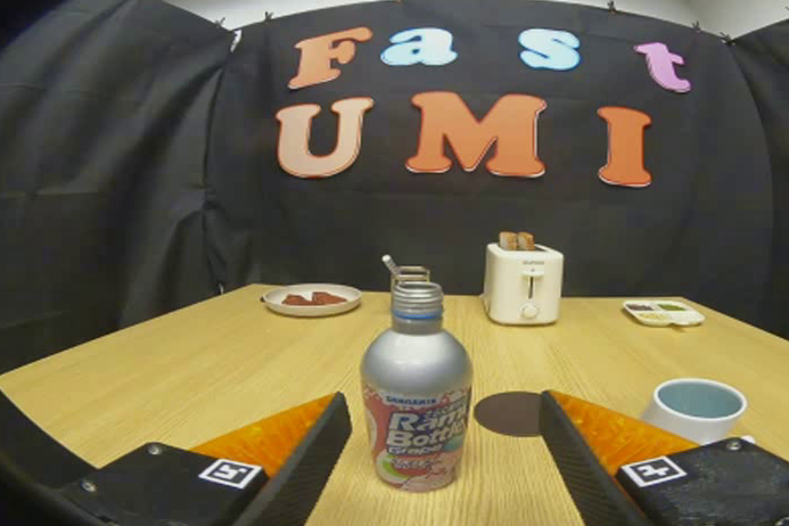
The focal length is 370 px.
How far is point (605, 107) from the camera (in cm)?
74.7
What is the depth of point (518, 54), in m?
0.75
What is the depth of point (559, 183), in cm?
79.5
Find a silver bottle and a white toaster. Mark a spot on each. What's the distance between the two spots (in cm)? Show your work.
Silver bottle: at (416, 401), depth ≈ 18.7 cm
White toaster: at (524, 281), depth ≈ 59.3 cm
Gap in the image plane ≈ 16.7 cm
Depth gap = 59.3 - 18.7 = 40.6 cm
Straight-line distance = √(gap in the image plane² + depth gap²) = √(16.7² + 40.6²) = 43.9 cm
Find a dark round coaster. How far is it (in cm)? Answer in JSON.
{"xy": [508, 413], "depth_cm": 32.2}
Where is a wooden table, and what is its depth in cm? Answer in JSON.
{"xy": [175, 374], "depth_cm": 35.1}
